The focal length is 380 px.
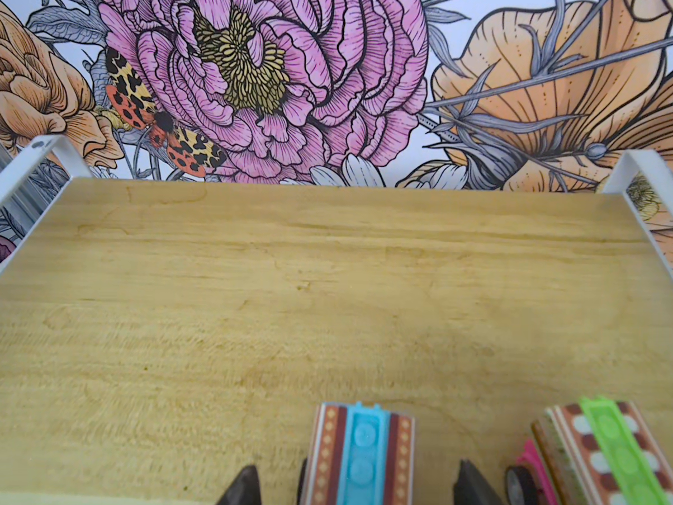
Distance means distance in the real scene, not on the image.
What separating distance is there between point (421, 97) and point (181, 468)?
1.030 ft

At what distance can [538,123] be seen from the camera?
1.021ft

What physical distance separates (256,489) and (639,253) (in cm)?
18.1

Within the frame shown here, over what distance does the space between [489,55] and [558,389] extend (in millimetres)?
255

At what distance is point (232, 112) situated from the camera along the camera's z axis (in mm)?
423

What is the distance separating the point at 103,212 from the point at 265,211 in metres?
0.079

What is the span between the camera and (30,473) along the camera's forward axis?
0.119 m

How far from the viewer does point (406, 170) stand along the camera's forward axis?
1.280 ft

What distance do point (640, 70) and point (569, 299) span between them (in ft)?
0.715

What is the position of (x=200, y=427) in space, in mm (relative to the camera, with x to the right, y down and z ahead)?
(-44, 54, 125)

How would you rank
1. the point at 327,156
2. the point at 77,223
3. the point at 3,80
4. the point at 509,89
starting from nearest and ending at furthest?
1. the point at 77,223
2. the point at 509,89
3. the point at 327,156
4. the point at 3,80

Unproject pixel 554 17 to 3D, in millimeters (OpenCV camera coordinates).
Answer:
(154, -154, 262)

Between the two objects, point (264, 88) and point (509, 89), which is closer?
point (509, 89)

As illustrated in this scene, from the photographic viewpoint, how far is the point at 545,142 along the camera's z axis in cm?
32.0

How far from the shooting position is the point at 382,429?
0.084 metres

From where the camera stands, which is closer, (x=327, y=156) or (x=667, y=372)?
(x=667, y=372)

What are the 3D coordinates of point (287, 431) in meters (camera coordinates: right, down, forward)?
(-0.016, 0.055, 0.122)

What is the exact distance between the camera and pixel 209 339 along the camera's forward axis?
0.145 metres

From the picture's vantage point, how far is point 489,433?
118mm

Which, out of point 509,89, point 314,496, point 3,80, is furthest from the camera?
point 3,80

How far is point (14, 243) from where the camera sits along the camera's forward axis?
2.313 feet

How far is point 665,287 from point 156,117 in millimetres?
504

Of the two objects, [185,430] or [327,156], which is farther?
[327,156]
